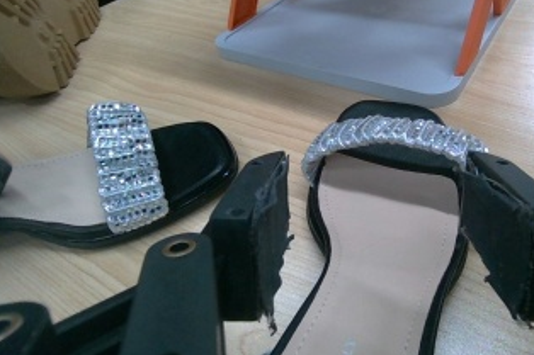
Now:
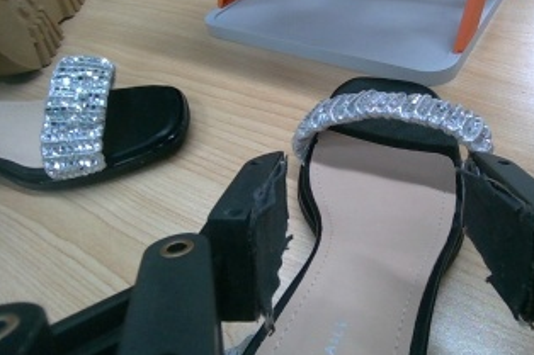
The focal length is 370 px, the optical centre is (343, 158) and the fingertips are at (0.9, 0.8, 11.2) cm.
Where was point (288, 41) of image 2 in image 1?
[296, 64]
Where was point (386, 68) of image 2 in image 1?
[391, 90]
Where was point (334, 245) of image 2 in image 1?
[342, 265]
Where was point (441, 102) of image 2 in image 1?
[443, 128]
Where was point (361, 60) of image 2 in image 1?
[366, 82]
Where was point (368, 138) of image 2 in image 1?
[374, 160]
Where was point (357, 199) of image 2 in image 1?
[364, 220]
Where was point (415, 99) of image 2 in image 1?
[419, 125]
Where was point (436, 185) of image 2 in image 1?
[439, 207]
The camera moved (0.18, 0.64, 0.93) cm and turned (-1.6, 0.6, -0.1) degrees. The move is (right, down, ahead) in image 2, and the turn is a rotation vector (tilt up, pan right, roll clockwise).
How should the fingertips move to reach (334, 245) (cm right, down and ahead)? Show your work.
In image 1: (342, 265)
Lens distortion: small
With the camera's turn undone = (342, 265) rotated by (1.6, -0.6, 0.1) degrees = (338, 254)
Parallax in y = 254 - 245 = 9 px, too small to triangulate
Estimated depth ≈ 15.7 cm
Right of the camera = (x - centre x) × depth / focal length = (334 - 343) × 15.7 / 370 = -0.4 cm
Down from the camera = (y - centre y) × depth / focal length = (245 - 158) × 15.7 / 370 = 3.7 cm
From the fingertips = (right, down, depth) - fingertips = (-0.4, 3.7, 15.7) - (0.9, 0.8, 11.2) = (-1.3, 2.9, 4.5) cm
Between the fingers? no
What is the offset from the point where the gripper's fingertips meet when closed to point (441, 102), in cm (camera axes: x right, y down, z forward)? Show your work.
In image 1: (443, 128)
Lens distortion: small
With the camera's turn undone = (443, 128) rotated by (1.6, -0.6, 0.1) degrees = (439, 118)
Parallax in y = 118 - 102 = 16 px
Pixels from centre = 118 - 158 = -40 px
Depth = (focal length × move down - pixels from centre × move ahead) / parallax = (370 × 0.64 - (-40) × 0.93) / 16 = (236.8 - (-37.2)) / 16 = 274 / 16 = 17.1 cm
Right of the camera = (x - centre x) × depth / focal length = (441 - 343) × 17.1 / 370 = 4.5 cm
Down from the camera = (y - centre y) × depth / focal length = (102 - 158) × 17.1 / 370 = -2.6 cm
From the fingertips = (right, down, depth) - fingertips = (4.5, -2.6, 17.1) - (0.9, 0.8, 11.2) = (3.6, -3.4, 5.9) cm
Between the fingers? no
